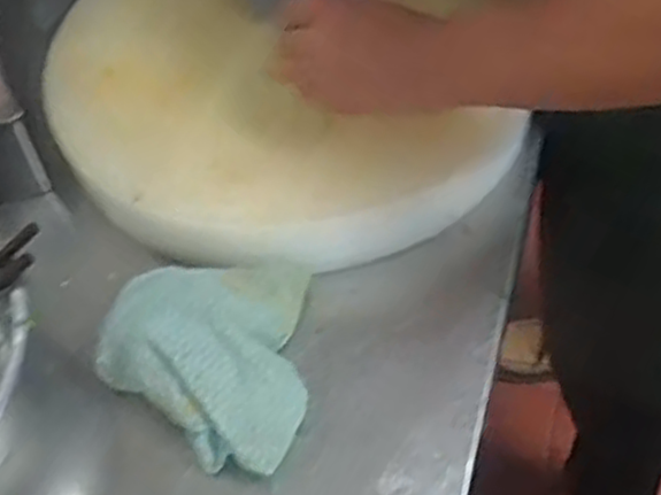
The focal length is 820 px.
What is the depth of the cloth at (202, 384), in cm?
53.8
